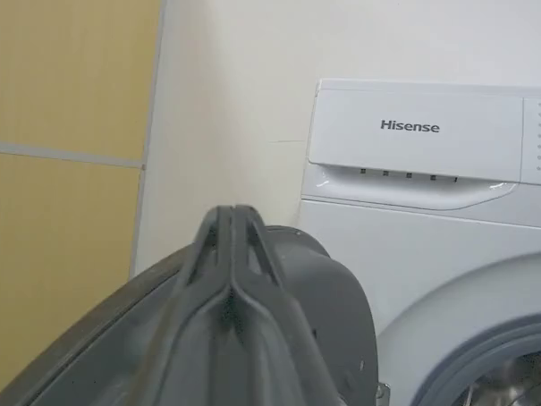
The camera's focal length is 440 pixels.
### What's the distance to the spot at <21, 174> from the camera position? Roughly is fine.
That's 75 centimeters.

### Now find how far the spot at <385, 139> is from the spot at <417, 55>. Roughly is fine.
Best guess: 55 centimeters.

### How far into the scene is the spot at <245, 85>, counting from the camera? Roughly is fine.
102 centimeters from the camera.

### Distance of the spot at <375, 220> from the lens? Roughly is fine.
The camera is 45 centimeters from the spot at <375, 220>.

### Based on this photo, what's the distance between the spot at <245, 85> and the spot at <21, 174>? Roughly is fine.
It comes to 52 centimeters.

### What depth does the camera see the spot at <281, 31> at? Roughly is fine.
About 99 centimeters.

